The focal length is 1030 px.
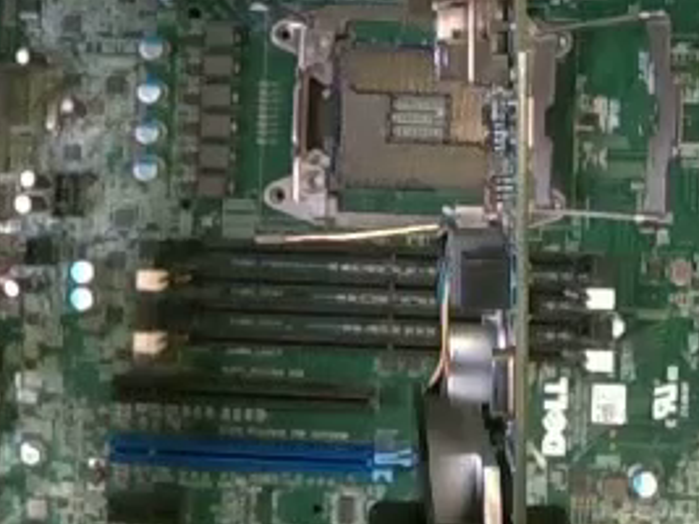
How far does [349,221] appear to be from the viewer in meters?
0.355

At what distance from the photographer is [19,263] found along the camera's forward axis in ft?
1.196

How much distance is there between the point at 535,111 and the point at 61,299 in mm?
176

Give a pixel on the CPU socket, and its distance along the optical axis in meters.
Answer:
[394,113], 0.351 meters

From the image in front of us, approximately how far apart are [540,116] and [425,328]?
0.082 metres

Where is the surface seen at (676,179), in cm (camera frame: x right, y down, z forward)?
(11.2, -2.8, 34.6)

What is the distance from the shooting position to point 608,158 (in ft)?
1.140

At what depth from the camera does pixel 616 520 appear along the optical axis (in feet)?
1.169

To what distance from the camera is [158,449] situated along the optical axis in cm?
36.2

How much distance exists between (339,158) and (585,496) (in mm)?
142

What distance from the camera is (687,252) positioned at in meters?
0.348

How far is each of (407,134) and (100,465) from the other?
0.156 m

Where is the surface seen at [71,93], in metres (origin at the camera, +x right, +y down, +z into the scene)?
(-0.097, -0.059, 0.360)

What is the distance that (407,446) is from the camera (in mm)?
359

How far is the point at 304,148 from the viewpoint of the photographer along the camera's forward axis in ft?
1.159
